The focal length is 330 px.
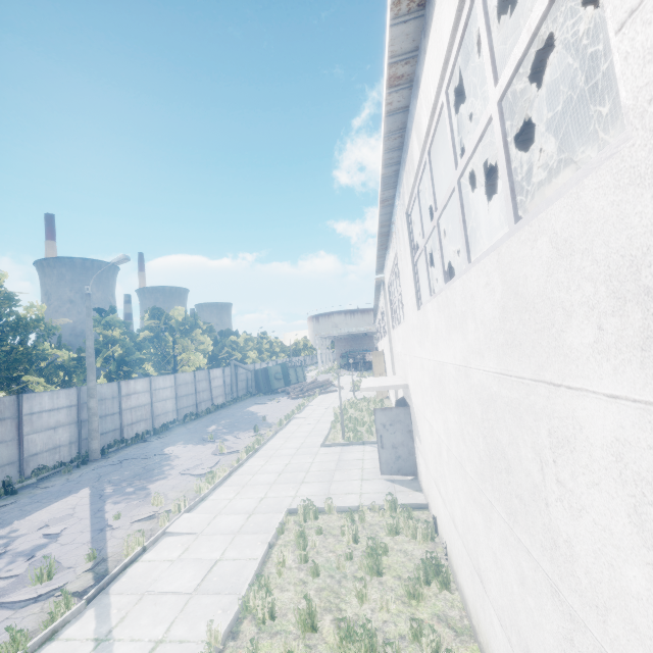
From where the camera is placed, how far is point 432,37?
139 inches

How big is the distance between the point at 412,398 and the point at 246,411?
68.3 ft

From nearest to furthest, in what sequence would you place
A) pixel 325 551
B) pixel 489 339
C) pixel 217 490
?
pixel 489 339 → pixel 325 551 → pixel 217 490

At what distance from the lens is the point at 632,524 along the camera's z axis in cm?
139

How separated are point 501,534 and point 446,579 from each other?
11.3ft

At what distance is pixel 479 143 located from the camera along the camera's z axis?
110 inches

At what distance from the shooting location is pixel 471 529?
13.6 feet

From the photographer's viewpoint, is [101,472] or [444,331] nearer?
[444,331]

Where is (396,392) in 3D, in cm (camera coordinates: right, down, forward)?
(392, 369, 1830)

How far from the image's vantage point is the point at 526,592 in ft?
8.54

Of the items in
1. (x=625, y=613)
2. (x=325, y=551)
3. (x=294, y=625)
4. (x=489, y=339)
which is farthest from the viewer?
(x=325, y=551)

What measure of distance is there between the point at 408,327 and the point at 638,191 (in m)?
7.41

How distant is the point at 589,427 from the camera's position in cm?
160

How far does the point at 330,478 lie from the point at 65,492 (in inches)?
397

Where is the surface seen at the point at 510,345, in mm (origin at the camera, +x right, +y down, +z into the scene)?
(1354, 139, 2400)

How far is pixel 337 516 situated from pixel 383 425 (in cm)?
320

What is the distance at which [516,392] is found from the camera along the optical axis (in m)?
2.38

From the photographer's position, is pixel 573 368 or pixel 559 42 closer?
pixel 573 368

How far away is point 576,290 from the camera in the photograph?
158cm

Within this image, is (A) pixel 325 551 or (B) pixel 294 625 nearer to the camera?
(B) pixel 294 625

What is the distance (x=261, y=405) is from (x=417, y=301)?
84.7 ft

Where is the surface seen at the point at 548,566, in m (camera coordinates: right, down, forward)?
(1.49, 1.61, 2.19)

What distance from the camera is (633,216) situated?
1.21 m
